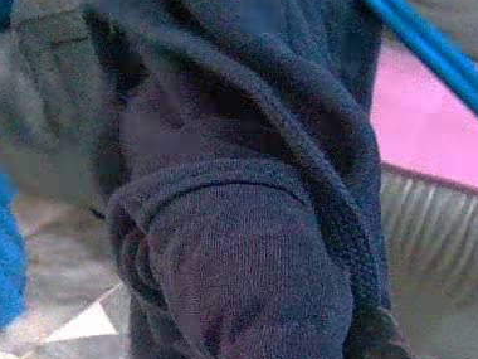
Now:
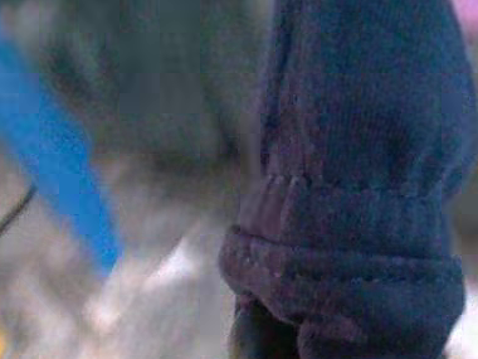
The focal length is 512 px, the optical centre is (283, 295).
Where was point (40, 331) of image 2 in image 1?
out of view
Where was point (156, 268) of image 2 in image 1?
[62, 325]
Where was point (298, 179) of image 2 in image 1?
moved
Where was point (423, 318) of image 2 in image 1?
on the gripper
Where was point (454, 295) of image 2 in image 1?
on the gripper
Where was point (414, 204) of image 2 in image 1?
moved
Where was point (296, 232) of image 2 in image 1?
moved
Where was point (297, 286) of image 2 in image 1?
moved
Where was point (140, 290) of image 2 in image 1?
[39, 345]
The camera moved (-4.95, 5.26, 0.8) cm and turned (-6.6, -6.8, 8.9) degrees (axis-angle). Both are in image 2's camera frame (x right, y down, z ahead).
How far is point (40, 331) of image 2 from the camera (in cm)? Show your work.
Match in image 1: out of view, so can't triangulate
Estimated depth ≈ 104.1 cm
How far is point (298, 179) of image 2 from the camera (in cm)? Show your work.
Match in image 1: it moved, so can't triangulate
Estimated depth ≈ 6.8 cm
